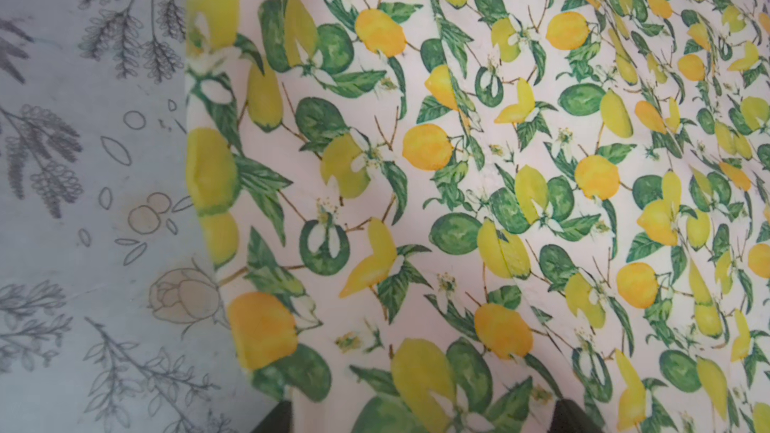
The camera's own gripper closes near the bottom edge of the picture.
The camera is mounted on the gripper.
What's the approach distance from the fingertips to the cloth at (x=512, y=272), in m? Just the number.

0.064

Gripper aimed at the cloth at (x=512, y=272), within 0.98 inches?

no

